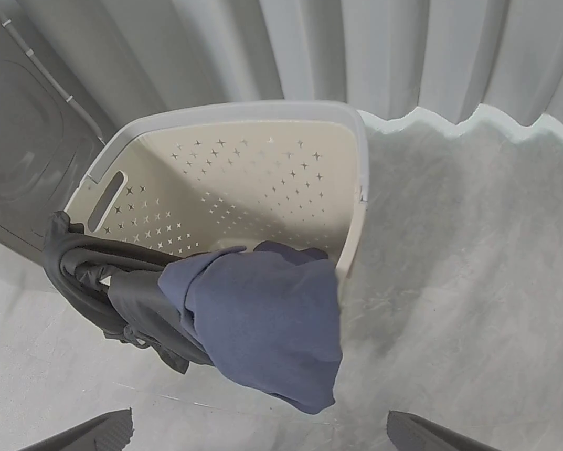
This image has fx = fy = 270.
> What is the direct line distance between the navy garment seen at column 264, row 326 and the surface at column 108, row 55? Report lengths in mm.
869
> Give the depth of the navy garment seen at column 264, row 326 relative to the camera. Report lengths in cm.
17.2
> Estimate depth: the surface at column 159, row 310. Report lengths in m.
0.247
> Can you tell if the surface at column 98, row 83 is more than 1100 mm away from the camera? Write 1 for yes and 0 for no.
0
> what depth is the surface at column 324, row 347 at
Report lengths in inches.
7.1
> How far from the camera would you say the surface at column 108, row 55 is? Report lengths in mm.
636
